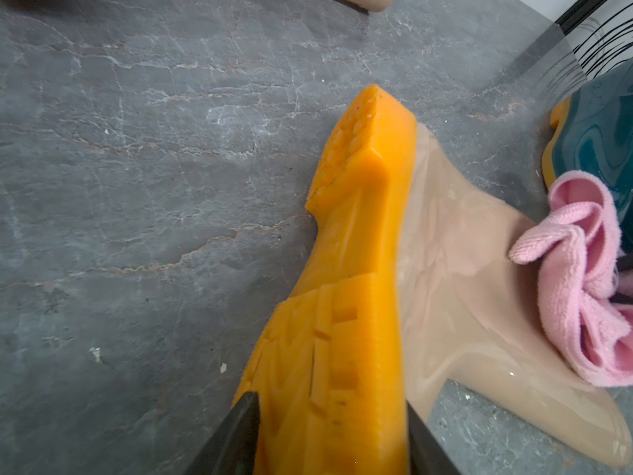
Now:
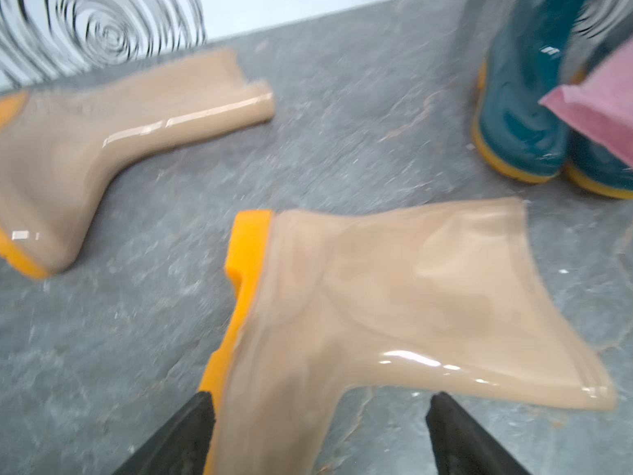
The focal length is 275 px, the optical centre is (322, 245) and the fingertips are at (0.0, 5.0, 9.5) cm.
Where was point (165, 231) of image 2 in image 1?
[211, 55]
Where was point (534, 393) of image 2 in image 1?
[571, 431]
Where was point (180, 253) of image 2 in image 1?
[228, 99]
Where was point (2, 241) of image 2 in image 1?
out of view
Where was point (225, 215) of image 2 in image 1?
[299, 88]
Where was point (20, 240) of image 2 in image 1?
out of view
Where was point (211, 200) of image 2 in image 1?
[284, 58]
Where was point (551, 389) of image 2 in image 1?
[594, 431]
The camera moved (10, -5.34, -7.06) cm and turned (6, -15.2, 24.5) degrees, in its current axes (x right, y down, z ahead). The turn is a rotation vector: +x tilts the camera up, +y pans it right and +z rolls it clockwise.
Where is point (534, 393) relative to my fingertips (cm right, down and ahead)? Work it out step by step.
Match in image 1: (571, 431)
Lens distortion: small
Corrected for the turn = (571, 431) rotated by (-6, 15.2, -24.5) degrees = (892, 362)
Disparity in x = 892 - 534 = 358 px
Pixels from centre = 892 - 322 = 570 px
Depth = (focal length · move right - pixels from centre · move ahead) / disparity = (275 · 10 - 570 · (-7.06)) / 358 = (2750 - (-4024.2)) / 358 = 6774.2 / 358 = 18.9 cm
Right of the camera ≈ 14.6 cm
Down from the camera ≈ 9.6 cm
Offset = (right, down, depth) - fingertips = (14.6, 9.6, 18.9) - (0.0, 5.0, 9.5) = (14.6, 4.6, 9.4) cm
Would closing now pinch that exact spot? no
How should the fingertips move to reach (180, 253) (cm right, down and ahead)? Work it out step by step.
Match in image 1: (228, 99)
Lens distortion: small
Corrected for the turn = (228, 99) rotated by (-6, 15.2, -24.5) degrees = (265, 174)
Disparity in x = 265 - 180 = 85 px
Pixels from centre = 265 - 322 = -57 px
Depth = (focal length · move right - pixels from centre · move ahead) / disparity = (275 · 10 - (-57) · (-7.06)) / 85 = (2750 - 402.42) / 85 = 2347.58 / 85 = 27.6 cm
Right of the camera = (x - centre x) · depth / focal length = (180 - 322) · 27.6 / 275 = -14.3 cm
Down from the camera = (y - centre y) · depth / focal length = (253 - 245) · 27.6 / 275 = 0.8 cm
Offset = (right, down, depth) - fingertips = (-14.3, 0.8, 27.6) - (0.0, 5.0, 9.5) = (-14.3, -4.2, 18.1) cm
Would closing now pinch that exact spot? no
